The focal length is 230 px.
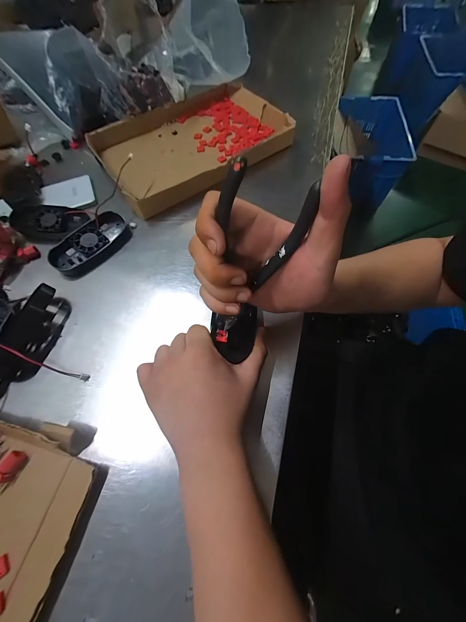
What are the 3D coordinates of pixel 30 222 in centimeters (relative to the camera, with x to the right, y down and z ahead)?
(-30.9, -13.5, 35.7)

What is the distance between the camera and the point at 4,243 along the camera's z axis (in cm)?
32.3

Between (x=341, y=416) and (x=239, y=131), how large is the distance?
627mm

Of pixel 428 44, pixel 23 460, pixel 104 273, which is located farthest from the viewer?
pixel 428 44

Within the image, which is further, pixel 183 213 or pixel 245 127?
pixel 245 127

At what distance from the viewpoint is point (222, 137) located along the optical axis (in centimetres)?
44.6

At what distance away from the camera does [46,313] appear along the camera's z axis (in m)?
0.31

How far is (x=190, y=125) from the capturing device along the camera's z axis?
1.610ft

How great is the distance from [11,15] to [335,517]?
4.149 ft

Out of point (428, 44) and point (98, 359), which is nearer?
point (98, 359)

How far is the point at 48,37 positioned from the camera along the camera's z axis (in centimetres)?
41.8

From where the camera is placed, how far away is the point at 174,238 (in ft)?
1.15

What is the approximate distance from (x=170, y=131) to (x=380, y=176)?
1.27m

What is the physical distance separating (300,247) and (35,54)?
0.66 meters

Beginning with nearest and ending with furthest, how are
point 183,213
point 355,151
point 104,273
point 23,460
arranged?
point 23,460 < point 104,273 < point 183,213 < point 355,151

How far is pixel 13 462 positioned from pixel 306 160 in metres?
0.56

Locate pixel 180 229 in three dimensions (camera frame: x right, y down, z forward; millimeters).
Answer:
(-80, -124, 357)

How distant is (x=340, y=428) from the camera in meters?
0.50

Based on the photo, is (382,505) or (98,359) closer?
(98,359)

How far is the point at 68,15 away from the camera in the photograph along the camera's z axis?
59.0 cm

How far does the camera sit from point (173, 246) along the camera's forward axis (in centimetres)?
34.3

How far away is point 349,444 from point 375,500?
9.3 cm

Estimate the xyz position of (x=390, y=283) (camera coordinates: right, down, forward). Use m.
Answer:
(0.173, -0.030, 0.256)
